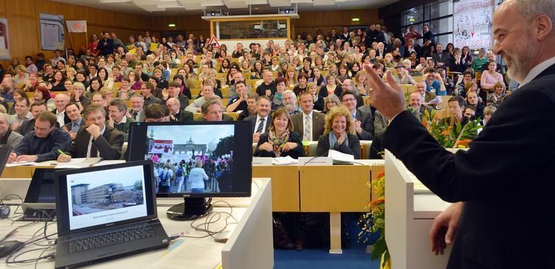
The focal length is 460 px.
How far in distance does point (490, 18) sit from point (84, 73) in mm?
9559

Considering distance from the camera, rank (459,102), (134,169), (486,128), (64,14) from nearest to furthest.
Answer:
(486,128) < (134,169) < (459,102) < (64,14)

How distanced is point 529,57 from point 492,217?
1.30ft

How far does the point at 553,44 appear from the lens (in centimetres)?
108

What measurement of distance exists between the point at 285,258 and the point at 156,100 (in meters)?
4.25

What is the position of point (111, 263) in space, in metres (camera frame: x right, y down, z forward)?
(-0.54, 0.42, 1.51)

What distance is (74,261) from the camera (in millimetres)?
1492

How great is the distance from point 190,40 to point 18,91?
945 centimetres

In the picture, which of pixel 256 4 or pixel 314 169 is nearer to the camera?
pixel 314 169

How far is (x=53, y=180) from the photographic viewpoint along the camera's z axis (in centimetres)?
206

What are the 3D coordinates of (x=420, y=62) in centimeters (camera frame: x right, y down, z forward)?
(333, -167, 1064)

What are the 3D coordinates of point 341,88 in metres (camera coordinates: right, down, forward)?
(1.05, -0.76, 7.52)

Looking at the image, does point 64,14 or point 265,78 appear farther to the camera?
point 64,14

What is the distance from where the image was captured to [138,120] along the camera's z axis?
18.5 feet

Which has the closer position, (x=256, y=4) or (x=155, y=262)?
(x=155, y=262)

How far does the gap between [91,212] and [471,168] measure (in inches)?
52.2

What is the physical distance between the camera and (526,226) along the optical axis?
106 cm

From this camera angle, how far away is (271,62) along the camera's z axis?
1094 cm

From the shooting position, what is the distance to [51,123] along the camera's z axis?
13.0 feet

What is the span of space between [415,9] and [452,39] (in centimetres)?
331

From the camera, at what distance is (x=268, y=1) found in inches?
585

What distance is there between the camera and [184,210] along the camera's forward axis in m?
2.00

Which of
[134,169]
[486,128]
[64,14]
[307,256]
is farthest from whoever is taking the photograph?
[64,14]
